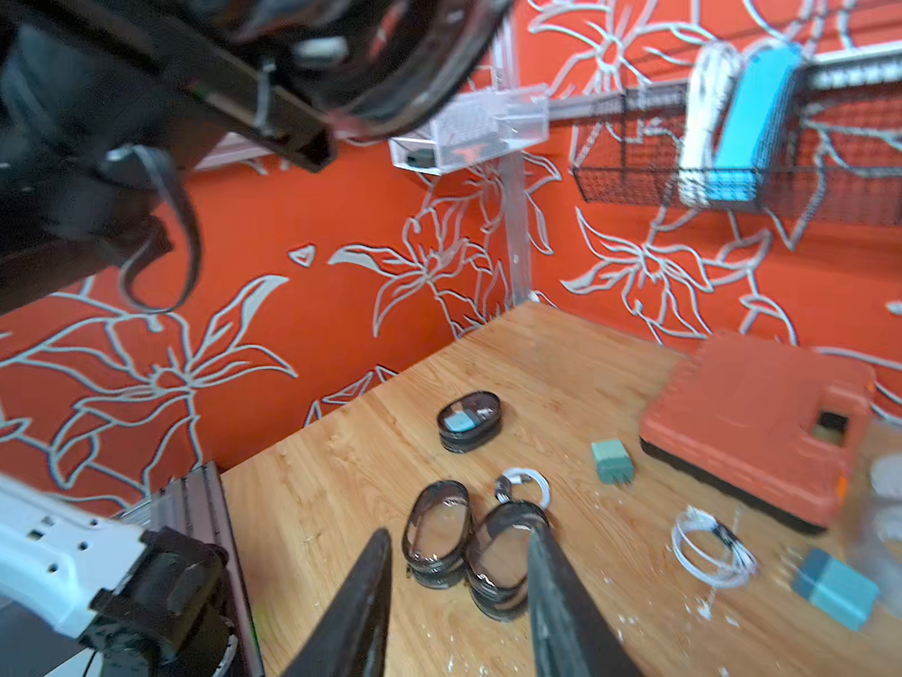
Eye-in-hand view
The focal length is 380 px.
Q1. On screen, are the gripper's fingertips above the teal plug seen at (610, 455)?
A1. No.

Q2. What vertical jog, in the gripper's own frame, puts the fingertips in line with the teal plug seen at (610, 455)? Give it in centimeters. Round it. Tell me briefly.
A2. Shift 26 cm down.

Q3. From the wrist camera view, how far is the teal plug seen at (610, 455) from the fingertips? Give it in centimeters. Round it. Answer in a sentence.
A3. Right now, the teal plug seen at (610, 455) is 44 cm from the gripper tips.

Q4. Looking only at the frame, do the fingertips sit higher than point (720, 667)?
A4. Yes.

